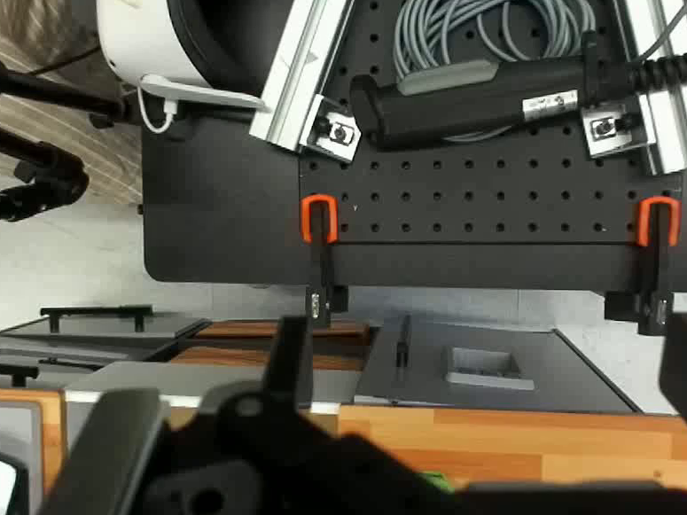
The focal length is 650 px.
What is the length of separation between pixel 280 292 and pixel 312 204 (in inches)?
31.20

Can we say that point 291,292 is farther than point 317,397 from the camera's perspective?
Yes

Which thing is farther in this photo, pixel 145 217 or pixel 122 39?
pixel 145 217

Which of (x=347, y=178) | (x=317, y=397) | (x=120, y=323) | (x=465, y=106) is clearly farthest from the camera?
(x=120, y=323)

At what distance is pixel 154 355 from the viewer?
1.00 meters

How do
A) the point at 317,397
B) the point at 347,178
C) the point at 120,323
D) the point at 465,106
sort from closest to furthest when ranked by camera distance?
the point at 465,106, the point at 347,178, the point at 317,397, the point at 120,323

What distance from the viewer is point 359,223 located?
546 millimetres

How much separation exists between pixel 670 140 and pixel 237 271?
1.193 ft

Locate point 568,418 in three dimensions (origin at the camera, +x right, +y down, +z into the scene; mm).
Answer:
(238, 171, 672)

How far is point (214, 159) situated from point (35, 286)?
1.00m

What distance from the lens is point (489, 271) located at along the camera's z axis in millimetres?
532

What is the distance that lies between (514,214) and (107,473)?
46.6cm

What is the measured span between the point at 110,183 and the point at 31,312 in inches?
22.79

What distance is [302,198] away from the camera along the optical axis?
553 mm

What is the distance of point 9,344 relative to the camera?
1.07 metres

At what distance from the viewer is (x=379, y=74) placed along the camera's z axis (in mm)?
532

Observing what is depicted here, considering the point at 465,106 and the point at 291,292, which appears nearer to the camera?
the point at 465,106

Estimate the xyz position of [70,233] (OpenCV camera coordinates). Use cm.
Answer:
(-56.1, -4.9, 138.1)

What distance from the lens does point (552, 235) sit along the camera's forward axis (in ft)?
1.69

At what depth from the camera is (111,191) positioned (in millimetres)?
1001

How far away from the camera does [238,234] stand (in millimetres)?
568

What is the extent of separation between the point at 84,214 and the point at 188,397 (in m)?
0.74

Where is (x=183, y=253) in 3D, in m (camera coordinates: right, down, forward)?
(-0.139, -0.004, 0.577)
